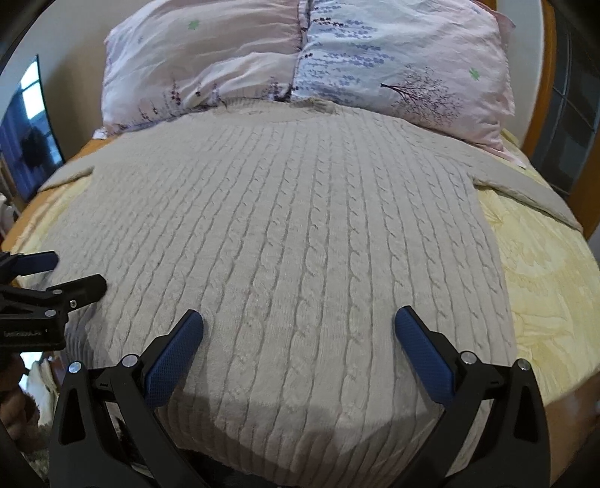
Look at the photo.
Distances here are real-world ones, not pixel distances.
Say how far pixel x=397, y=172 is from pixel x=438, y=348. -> ~17.9cm
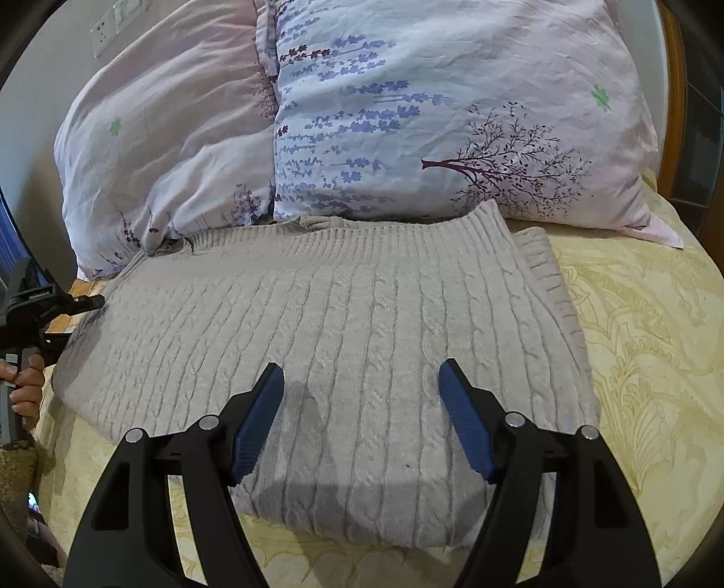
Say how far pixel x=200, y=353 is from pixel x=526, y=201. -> ~26.5cm
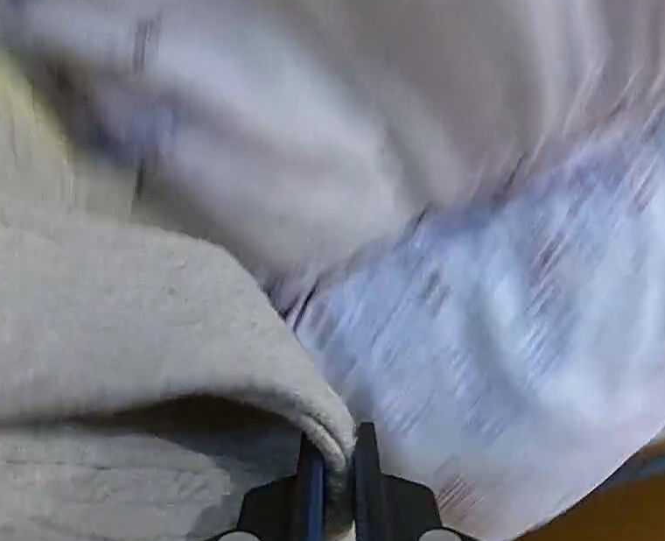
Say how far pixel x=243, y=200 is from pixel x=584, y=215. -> ~21.7cm
